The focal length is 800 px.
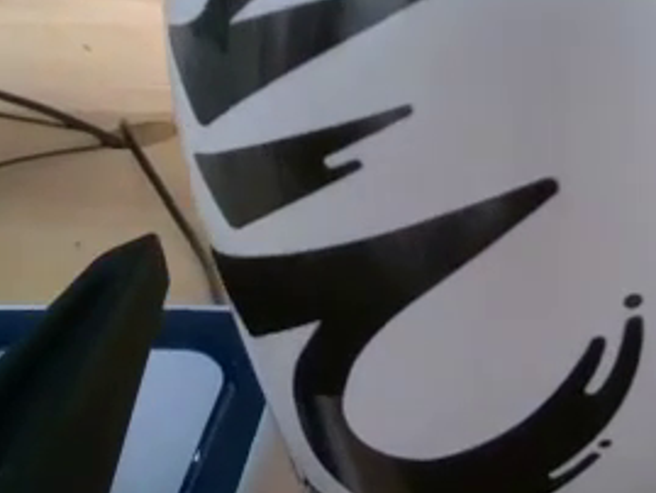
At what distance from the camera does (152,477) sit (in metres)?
0.14

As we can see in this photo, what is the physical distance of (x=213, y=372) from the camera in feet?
0.53

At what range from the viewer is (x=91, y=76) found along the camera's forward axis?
0.60m

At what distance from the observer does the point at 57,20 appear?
1.946 feet

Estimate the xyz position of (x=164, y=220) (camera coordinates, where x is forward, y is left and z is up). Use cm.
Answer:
(41.3, 8.0, 1.2)

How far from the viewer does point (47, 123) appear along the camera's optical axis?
551mm

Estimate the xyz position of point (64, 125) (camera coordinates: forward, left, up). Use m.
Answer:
(0.548, 0.170, 0.078)

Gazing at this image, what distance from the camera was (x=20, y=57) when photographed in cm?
61.9

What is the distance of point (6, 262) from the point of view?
0.39 meters

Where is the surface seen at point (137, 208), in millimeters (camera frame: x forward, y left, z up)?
(429, 97, 19)

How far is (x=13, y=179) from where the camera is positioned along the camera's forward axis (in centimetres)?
47.7

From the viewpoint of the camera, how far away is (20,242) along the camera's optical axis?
408mm
